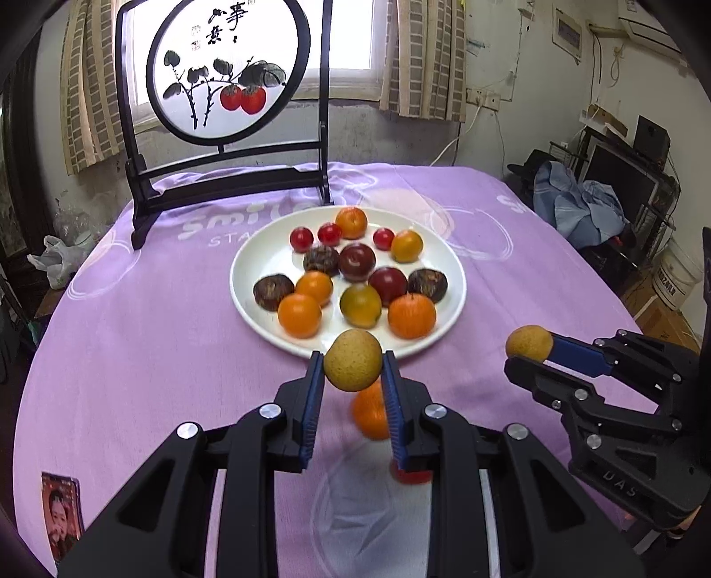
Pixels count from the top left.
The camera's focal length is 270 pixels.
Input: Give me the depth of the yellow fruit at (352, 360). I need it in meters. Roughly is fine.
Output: Around 0.11 m.
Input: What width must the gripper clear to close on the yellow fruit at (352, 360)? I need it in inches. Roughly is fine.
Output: That'd be about 1 in.
